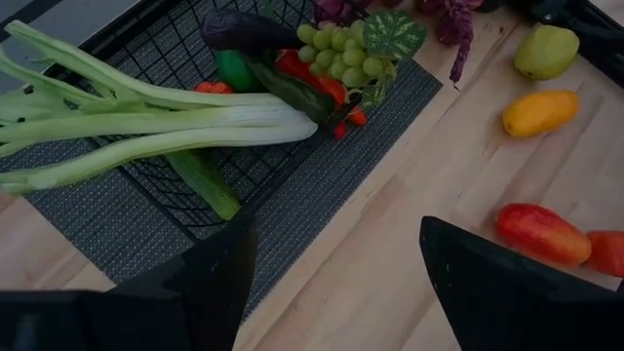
Distance, please: fingertips to the dark eggplant located at (246, 32). (in cm) Format: JSON
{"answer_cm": 29.0}

